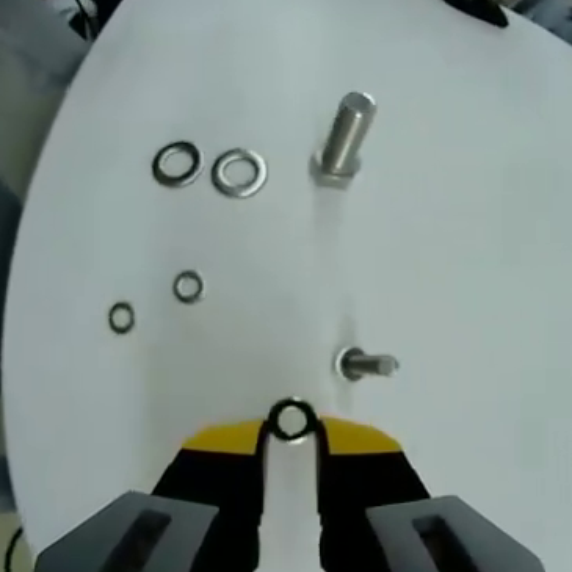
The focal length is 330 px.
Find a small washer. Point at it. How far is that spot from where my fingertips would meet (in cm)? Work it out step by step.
Where the fingertips would meet: pixel (290, 426), depth ≈ 12.5 cm
Small washer: pixel (235, 190), depth ≈ 20.0 cm
Ahead = object depth - fingertip depth = 20.0 - 12.5 = 7.5 cm
Right of the fingertips ≈ -3.2 cm
Down from the fingertips ≈ -11.4 cm
Straight-line distance = √(ahead² + right² + down²) = √(7.5² + (-3.2)² + (-11.4)²) = 14.0 cm
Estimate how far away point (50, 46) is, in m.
0.204
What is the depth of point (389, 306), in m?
0.189
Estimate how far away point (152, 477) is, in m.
0.157
